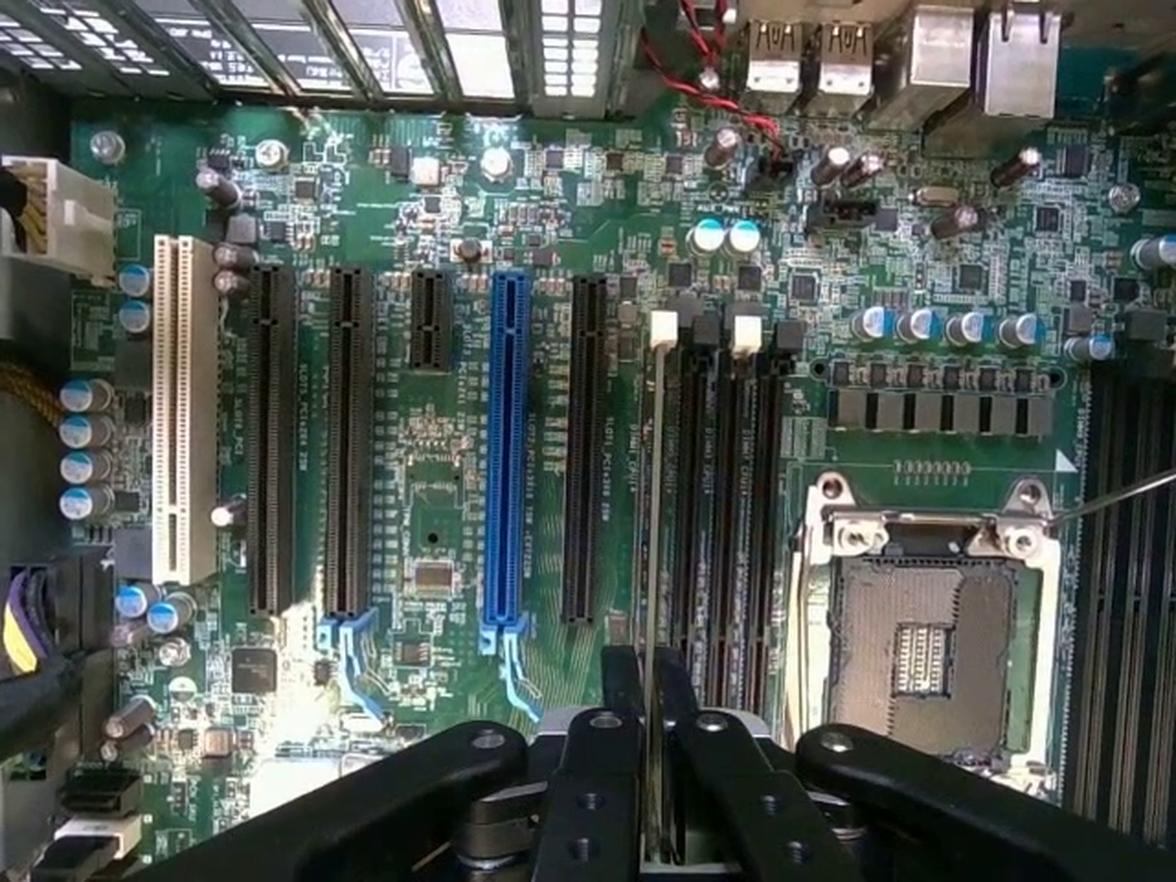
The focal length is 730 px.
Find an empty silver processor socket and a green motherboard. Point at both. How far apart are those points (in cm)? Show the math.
Empty silver processor socket: at (930, 636), depth: about 19.9 cm
Green motherboard: at (441, 497), depth: about 19.5 cm
Offset in the image plane: about 14.0 cm
Depth offset = 19.9 - 19.5 = 0.4 cm
Total distance = sqrt(offset in the image plane^2 + depth offset^2) = sqrt(14.0^2 + 0.4^2) = 14.0 cm
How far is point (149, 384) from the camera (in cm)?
18.6
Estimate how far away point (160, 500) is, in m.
0.18
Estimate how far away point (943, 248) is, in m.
0.20
